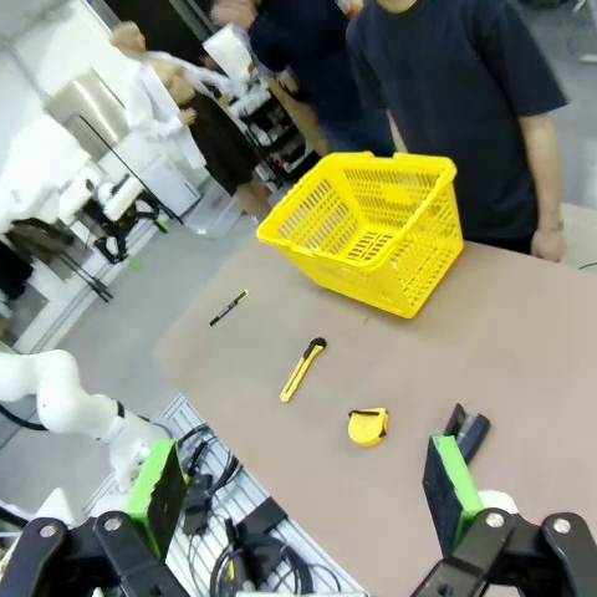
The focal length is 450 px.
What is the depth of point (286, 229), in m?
0.932
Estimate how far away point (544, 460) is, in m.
0.510
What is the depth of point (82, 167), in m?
0.682
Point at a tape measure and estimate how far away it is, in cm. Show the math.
Position in the image: (370, 427)
Endpoints: (368, 408), (368, 447)
Span in the image = 447 - 408 = 39 px
Real span ≈ 6.2 cm
Distance = focal length × real span / span in the image = 450 × 6.2 / 39 = 71.5 cm
